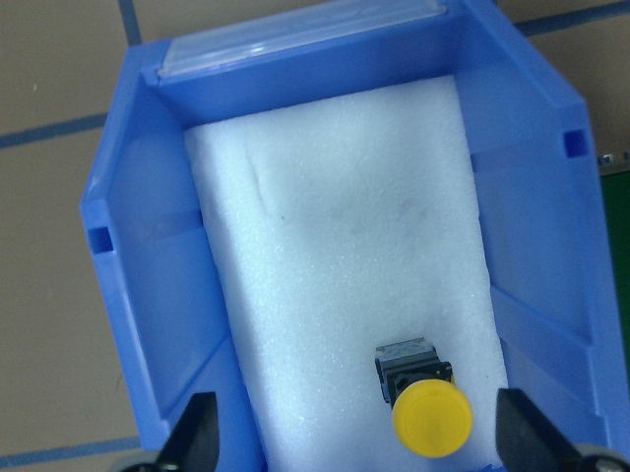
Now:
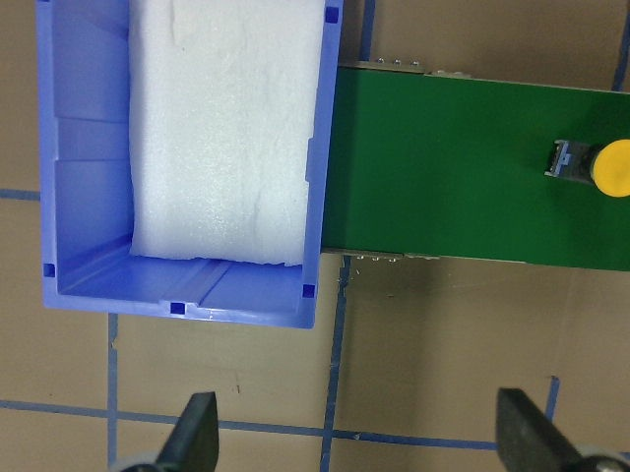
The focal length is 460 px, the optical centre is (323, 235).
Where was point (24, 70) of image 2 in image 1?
[76, 292]
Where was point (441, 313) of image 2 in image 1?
out of view
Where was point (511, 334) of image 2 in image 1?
out of view
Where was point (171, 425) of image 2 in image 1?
out of view
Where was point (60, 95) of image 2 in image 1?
[154, 369]
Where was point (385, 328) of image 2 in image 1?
out of view
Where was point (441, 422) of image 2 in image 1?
out of view
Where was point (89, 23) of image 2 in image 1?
[160, 236]
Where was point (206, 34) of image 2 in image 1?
[308, 191]
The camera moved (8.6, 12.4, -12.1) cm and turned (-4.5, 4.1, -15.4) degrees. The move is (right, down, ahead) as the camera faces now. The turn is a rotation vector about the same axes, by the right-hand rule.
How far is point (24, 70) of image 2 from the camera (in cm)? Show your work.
Same point in image 1: (76, 292)
Lens distortion: small
With the camera's turn undone = (76, 292) rotated by (4.5, -4.1, 15.4) degrees = (31, 183)
Disparity in y = 183 - 70 = 113 px
Pixels from centre = 183 - 235 = -52 px
Depth = (focal length × move down - pixels from centre × move ahead) / disparity = (460 × 12.4 - (-52) × (-12.1)) / 113 = (5704 - 629.2) / 113 = 5074.8 / 113 = 44.9 cm
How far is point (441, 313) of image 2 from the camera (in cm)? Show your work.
Same point in image 1: out of view, so can't triangulate
Depth ≈ 48.4 cm
